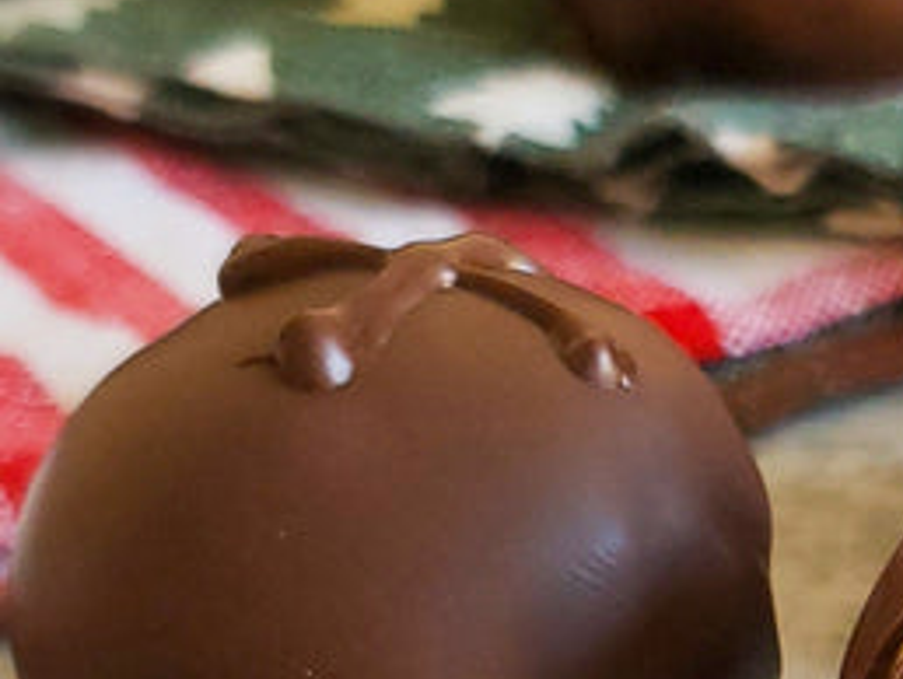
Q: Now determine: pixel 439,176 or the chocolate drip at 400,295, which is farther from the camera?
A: Pixel 439,176 is more distant.
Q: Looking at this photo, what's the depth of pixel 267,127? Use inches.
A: Somewhere near 10.3 inches.
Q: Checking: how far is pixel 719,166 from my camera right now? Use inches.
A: Depth: 10.0 inches.
